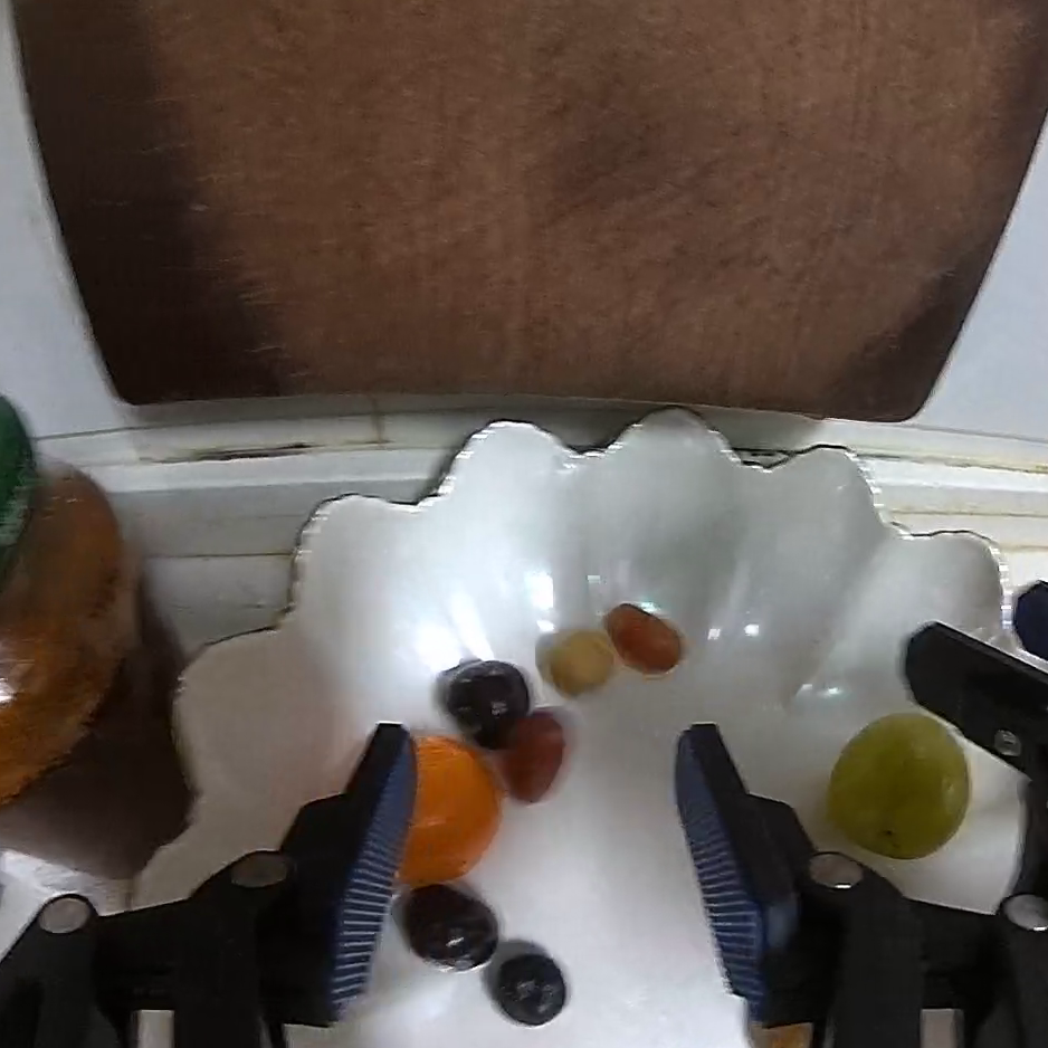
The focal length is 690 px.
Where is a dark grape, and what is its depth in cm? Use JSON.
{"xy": [487, 691], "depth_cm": 21.3}
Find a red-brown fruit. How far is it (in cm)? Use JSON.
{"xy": [646, 640], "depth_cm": 23.9}
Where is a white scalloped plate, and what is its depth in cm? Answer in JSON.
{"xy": [822, 523], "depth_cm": 23.7}
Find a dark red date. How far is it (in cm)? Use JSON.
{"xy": [534, 754], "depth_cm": 20.9}
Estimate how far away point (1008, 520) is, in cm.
28.7
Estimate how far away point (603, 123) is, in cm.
13.5
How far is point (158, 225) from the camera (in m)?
0.142
